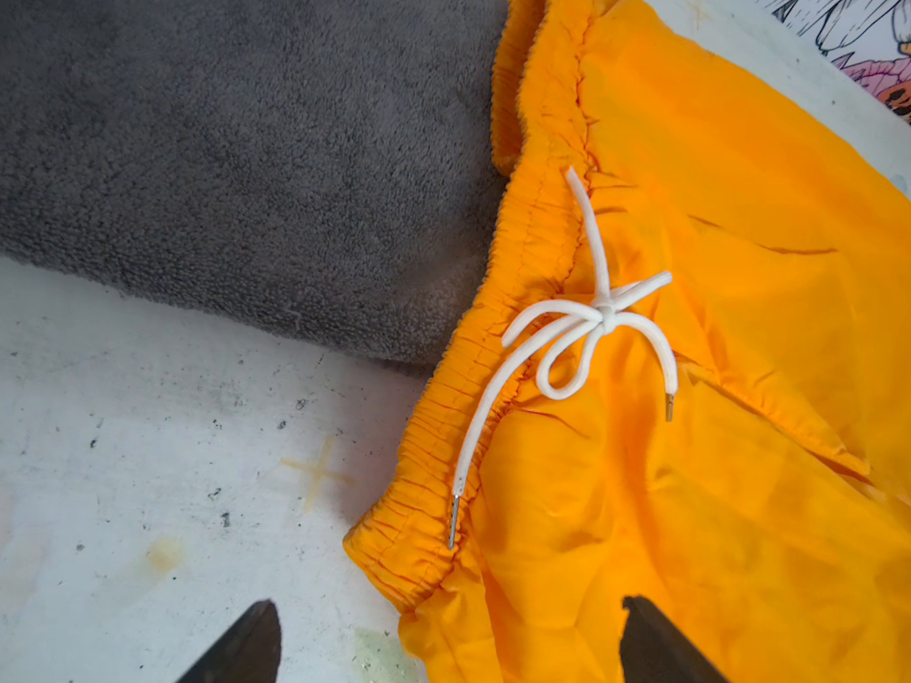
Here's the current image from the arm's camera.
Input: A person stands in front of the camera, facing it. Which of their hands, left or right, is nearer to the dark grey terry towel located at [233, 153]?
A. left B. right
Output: B. right
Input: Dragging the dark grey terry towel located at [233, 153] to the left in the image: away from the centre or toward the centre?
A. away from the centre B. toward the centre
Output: A. away from the centre
